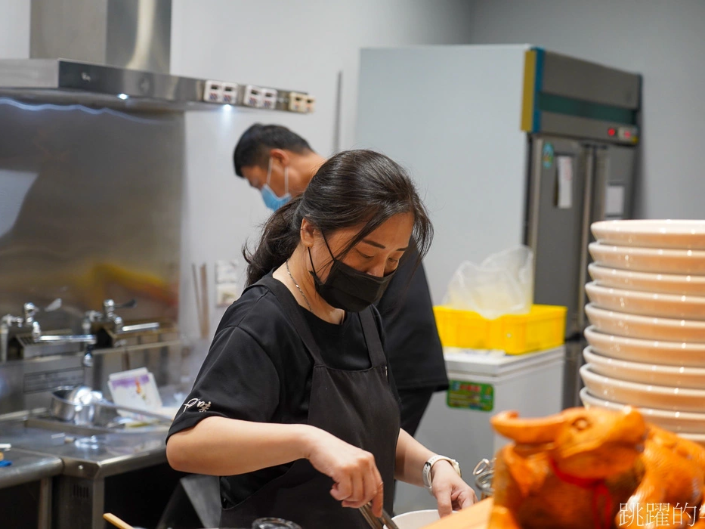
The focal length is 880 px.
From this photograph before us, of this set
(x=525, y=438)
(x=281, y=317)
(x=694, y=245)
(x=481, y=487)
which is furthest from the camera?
(x=281, y=317)

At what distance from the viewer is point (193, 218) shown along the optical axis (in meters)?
3.63

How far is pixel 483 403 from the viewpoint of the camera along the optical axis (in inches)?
135

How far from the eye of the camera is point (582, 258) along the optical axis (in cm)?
460

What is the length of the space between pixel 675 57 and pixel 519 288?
2.18 metres

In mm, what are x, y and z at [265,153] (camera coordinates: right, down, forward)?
(-298, -382, 3008)

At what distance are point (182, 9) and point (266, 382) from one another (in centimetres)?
246

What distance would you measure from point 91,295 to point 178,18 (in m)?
1.15

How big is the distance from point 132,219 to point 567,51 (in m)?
3.13

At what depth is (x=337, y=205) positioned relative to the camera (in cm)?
147

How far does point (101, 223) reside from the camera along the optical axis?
10.5ft

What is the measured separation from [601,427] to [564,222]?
373 centimetres

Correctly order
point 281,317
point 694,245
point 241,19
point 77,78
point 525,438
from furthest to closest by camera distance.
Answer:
point 241,19, point 77,78, point 281,317, point 694,245, point 525,438

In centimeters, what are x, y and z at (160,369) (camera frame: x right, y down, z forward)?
(-74, 41, 339)

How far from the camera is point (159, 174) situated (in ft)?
11.3

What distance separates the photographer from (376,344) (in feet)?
5.39

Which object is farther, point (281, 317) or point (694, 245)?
point (281, 317)

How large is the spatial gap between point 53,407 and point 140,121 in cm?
114

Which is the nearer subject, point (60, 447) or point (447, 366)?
point (60, 447)

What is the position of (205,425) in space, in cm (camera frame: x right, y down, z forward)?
(-22, 24, 131)

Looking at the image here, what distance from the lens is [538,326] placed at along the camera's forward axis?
3.72 m

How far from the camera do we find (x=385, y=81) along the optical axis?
4.24 meters

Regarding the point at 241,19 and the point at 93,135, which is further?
the point at 241,19
